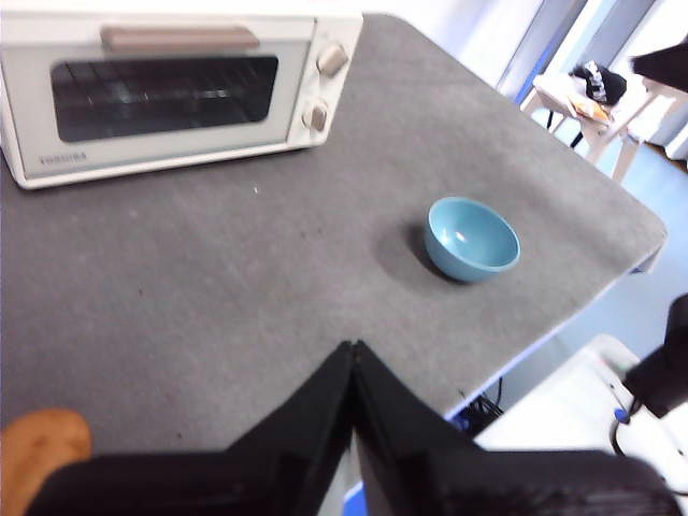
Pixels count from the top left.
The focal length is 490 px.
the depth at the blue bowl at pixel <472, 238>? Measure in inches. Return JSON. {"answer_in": 25.5}
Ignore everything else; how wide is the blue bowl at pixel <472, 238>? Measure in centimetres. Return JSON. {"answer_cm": 11.7}
